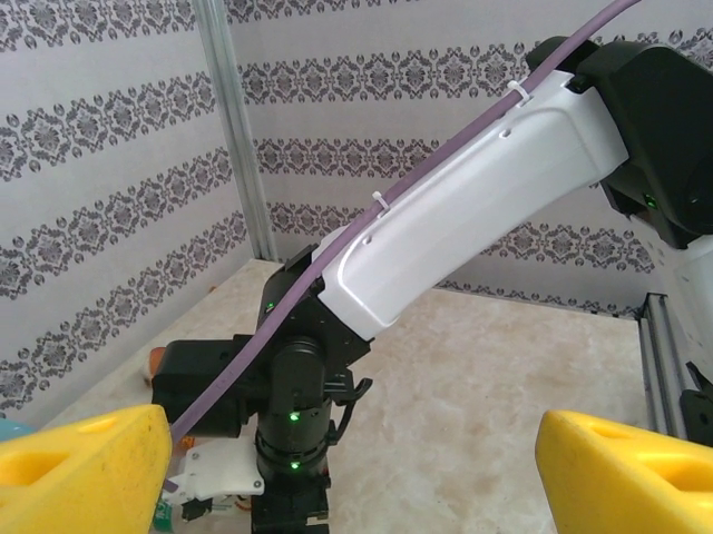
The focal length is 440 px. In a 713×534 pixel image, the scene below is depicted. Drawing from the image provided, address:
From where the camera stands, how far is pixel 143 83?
66.6cm

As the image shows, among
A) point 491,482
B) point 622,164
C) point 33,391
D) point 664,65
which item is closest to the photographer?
point 664,65

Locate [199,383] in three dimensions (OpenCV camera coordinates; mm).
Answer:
(-100, 76, 293)

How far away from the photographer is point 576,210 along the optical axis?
66.8cm

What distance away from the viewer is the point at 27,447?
0.237 feet

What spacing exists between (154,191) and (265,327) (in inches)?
21.80

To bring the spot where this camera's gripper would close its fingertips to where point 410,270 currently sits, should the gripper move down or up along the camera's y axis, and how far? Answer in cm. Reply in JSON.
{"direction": "up", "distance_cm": 3.4}

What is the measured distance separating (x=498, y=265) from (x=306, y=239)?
39.0 centimetres

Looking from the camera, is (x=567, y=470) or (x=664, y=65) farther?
(x=664, y=65)

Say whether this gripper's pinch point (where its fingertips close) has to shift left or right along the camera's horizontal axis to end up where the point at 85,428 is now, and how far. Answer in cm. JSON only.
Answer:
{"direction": "left", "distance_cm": 4.9}

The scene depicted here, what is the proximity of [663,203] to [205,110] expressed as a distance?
2.452ft

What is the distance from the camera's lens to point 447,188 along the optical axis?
23.8cm

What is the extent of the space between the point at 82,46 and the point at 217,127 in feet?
0.87

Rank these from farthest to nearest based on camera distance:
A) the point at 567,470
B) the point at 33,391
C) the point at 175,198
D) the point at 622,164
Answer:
the point at 175,198
the point at 33,391
the point at 622,164
the point at 567,470

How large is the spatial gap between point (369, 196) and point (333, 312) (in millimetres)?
577

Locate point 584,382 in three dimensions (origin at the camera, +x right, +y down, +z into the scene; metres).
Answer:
(0.296, 0.141, 0.548)

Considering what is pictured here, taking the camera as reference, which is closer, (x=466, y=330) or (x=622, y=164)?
(x=622, y=164)

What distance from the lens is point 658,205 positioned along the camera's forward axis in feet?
0.77

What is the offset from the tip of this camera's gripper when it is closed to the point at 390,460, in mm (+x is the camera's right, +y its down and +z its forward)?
(45, 176, 390)

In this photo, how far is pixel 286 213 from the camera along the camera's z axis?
3.004 ft

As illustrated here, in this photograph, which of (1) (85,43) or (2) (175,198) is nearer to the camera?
(1) (85,43)

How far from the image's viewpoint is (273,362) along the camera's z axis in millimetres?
265

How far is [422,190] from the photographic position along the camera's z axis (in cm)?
24.6

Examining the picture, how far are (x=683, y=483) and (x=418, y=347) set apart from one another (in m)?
0.57

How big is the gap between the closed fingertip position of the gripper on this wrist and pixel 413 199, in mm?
175

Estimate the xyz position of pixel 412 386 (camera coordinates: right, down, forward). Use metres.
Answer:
(0.083, 0.152, 0.574)

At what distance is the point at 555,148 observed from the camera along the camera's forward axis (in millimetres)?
223
